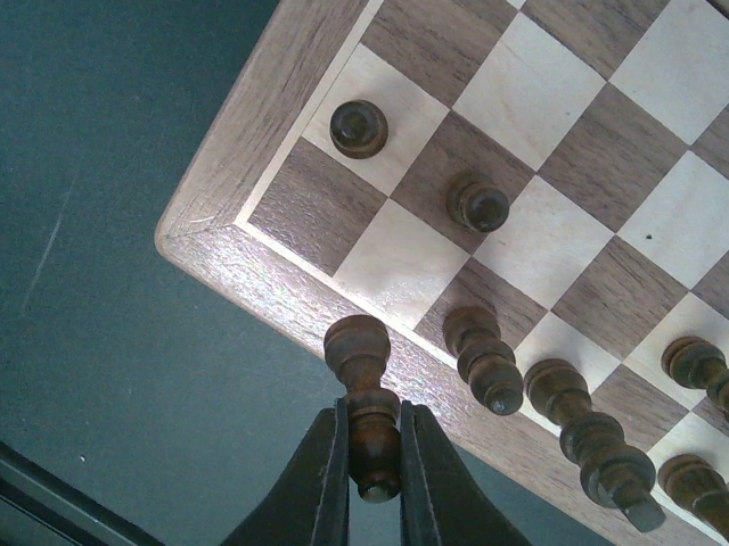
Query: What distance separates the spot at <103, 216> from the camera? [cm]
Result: About 16.0 centimeters
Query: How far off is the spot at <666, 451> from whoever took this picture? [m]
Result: About 0.150 meters
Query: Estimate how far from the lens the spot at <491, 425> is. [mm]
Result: About 150 millimeters
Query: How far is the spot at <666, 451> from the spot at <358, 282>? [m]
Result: About 0.121 meters
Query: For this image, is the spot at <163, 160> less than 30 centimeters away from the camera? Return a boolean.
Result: True
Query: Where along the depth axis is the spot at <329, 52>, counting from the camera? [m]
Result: About 0.120 meters
